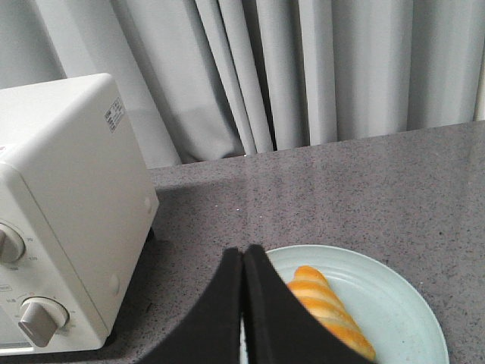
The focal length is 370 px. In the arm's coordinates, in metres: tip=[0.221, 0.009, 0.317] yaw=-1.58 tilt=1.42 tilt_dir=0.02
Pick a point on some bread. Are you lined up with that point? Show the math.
Bread: pixel (330, 307)
Spot straight below the gripper: below the image
Gap right in the image ≈ 0.037 m
Gap up in the image ≈ 0.119 m
Image right, in the arm's axes = (cos(yaw), sin(yaw)) = (cos(-1.58), sin(-1.58)) = (-0.009, -1.000)
Image up, in the arm's axes = (-sin(yaw), cos(yaw)) = (1.000, -0.009)
Move = gap right · image right + gap up · image up = 0.037 · (-0.009, -1.000) + 0.119 · (1.000, -0.009) = (0.119, -0.038) m
Target = tip + move = (0.221, 0.009) + (0.119, -0.038) = (0.340, -0.029) m
Length of the move = √(0.119² + (-0.038)²) = 0.125 m
Lined up (within 0.02 m)? 0.125 ≥ 0.02, so no
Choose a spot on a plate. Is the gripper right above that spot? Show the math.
Plate: pixel (394, 304)
Spot straight below the gripper: below the image
Gap right in the image ≈ 0.095 m
Gap up in the image ≈ 0.142 m
Image right, in the arm's axes = (cos(yaw), sin(yaw)) = (cos(-1.58), sin(-1.58)) = (-0.009, -1.000)
Image up, in the arm's axes = (-sin(yaw), cos(yaw)) = (1.000, -0.009)
Move = gap right · image right + gap up · image up = 0.095 · (-0.009, -1.000) + 0.142 · (1.000, -0.009) = (0.141, -0.096) m
Target = tip + move = (0.221, 0.009) + (0.141, -0.096) = (0.362, -0.087) m
Length of the move = √(0.141² + (-0.096)²) = 0.171 m
Lined up (within 0.02 m)? 0.171 ≥ 0.02, so no
